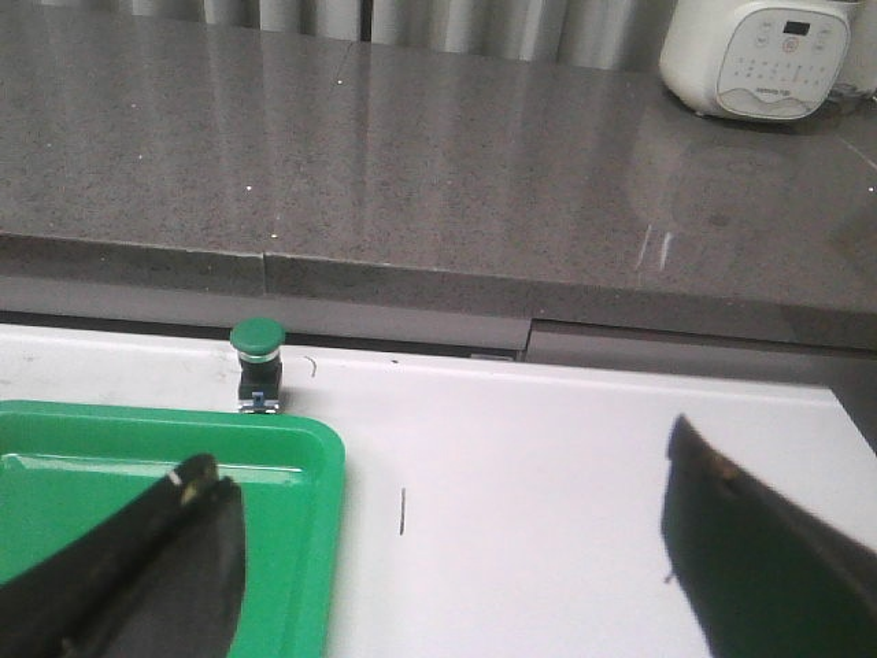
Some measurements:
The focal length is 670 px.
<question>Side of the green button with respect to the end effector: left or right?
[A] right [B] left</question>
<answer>[B] left</answer>
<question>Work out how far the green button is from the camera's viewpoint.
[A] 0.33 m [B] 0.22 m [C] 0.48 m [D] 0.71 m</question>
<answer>[C] 0.48 m</answer>
